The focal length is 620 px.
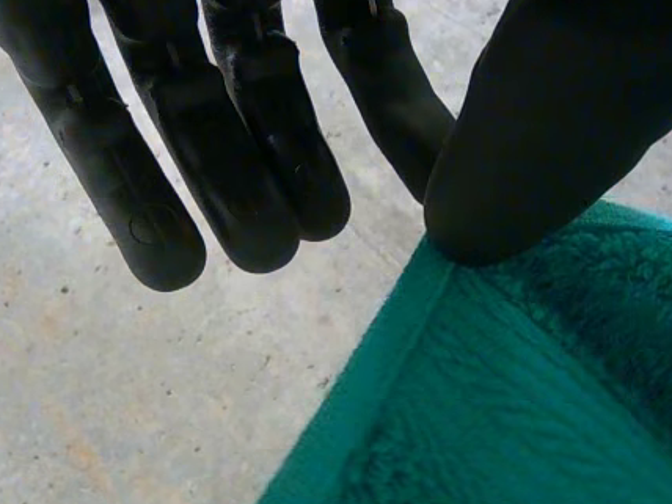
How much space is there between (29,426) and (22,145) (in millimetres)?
324

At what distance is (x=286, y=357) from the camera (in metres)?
0.586

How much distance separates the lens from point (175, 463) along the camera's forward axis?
0.554m

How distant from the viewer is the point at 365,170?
0.660 metres

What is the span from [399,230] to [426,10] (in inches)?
11.34

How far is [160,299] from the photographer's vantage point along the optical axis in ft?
2.029

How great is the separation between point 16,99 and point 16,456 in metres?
0.418

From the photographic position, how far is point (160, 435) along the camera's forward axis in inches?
22.27

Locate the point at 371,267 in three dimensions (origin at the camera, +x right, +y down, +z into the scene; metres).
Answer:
(0.035, 0.016, 0.616)

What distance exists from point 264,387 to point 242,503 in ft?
0.344

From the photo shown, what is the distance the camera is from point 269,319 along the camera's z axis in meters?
0.602

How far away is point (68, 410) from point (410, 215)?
38.7 centimetres

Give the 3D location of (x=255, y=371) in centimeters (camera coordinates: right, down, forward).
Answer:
(-7.7, 11.4, 58.3)

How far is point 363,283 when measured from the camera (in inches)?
24.03

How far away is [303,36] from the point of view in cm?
73.7

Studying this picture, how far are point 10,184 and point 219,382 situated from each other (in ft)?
1.119

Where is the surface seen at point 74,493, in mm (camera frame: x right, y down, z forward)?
(-240, 222, 551)

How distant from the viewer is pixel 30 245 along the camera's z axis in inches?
25.82
